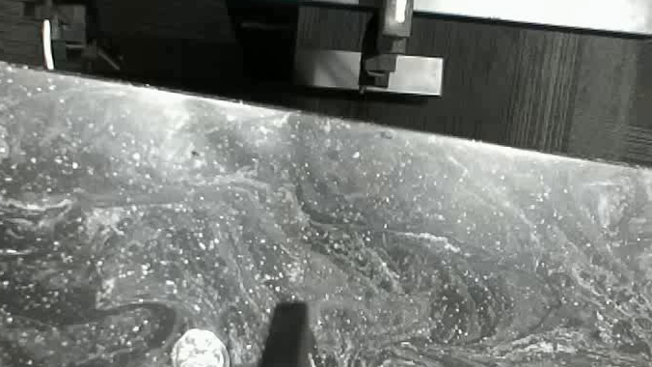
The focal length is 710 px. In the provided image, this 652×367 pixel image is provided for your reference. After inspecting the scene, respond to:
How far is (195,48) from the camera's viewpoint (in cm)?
106.3

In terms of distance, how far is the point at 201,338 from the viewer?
1.162ft

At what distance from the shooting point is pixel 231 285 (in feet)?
1.169

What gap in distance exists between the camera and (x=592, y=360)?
1.219 ft

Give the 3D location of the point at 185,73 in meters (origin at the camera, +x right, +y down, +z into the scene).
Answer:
(-0.203, -0.157, 1.064)

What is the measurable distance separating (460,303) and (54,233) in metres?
0.207

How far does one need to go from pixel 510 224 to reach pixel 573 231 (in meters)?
0.035

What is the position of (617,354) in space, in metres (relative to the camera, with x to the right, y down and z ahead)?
(0.159, 0.093, 0.373)

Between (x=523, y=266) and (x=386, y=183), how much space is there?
8.6 cm

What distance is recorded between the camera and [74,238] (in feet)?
1.153

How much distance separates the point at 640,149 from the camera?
119.0 centimetres

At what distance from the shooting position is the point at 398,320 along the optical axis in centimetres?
36.3

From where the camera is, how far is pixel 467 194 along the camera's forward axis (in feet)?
1.203

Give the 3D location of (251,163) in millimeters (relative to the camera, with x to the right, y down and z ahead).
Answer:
(-37, -9, 358)

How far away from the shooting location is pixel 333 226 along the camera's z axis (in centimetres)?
36.1

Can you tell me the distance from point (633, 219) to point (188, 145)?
0.777 ft

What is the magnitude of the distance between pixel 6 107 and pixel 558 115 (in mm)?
994

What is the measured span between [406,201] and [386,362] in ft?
0.278
